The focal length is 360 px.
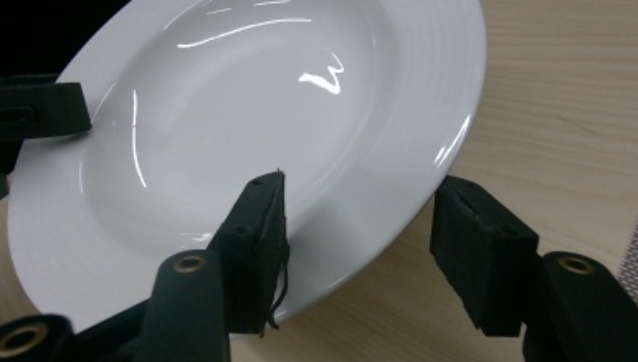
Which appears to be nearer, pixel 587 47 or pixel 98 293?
pixel 98 293

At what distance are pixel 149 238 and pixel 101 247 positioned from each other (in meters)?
0.017

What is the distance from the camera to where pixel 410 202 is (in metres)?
0.087

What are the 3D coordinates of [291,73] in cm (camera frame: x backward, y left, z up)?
(-17.8, 1.3, 5.3)

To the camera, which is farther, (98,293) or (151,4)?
(151,4)

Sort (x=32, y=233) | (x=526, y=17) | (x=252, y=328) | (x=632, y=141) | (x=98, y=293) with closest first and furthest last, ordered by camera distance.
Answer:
(x=252, y=328) < (x=98, y=293) < (x=32, y=233) < (x=632, y=141) < (x=526, y=17)

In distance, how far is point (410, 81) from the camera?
111mm

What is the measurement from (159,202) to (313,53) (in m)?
0.102

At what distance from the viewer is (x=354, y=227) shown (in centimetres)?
9.2

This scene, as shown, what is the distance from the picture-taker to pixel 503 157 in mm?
194

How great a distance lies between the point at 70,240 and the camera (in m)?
0.143

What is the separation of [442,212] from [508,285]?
23 millimetres

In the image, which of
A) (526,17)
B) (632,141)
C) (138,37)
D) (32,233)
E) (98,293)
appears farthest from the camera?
(526,17)

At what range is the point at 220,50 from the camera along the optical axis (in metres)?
0.202

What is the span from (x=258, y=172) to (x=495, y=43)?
198 mm

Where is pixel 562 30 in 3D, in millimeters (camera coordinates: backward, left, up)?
(-233, -163, 101)

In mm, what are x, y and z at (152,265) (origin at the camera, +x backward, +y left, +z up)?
(-126, 57, -29)

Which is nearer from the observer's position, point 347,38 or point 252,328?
point 252,328

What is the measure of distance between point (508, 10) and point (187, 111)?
0.790 ft

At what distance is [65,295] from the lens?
0.384ft

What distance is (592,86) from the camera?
200 millimetres

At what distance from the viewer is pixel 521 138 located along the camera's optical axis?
0.197 metres

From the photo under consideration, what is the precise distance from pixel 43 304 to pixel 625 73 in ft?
0.956
